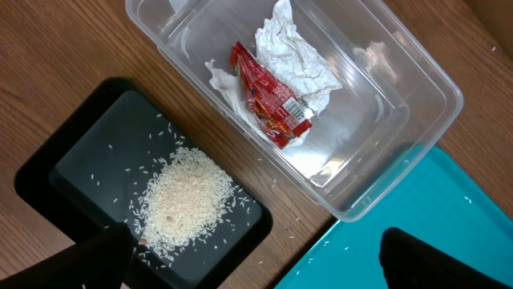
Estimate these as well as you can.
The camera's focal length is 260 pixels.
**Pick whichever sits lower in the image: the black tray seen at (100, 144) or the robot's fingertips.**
the robot's fingertips

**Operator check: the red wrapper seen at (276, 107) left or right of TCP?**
right

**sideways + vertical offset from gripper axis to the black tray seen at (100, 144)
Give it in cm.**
20.6 centimeters left and 7.7 centimeters down

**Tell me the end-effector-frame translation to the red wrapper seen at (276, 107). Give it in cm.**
2.4 centimeters right, 2.6 centimeters down and 23.2 centimeters forward

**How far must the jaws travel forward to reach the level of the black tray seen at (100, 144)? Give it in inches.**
~9.2 inches

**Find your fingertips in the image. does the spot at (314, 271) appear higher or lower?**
lower

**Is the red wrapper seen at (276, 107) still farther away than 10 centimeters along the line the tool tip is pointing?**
yes

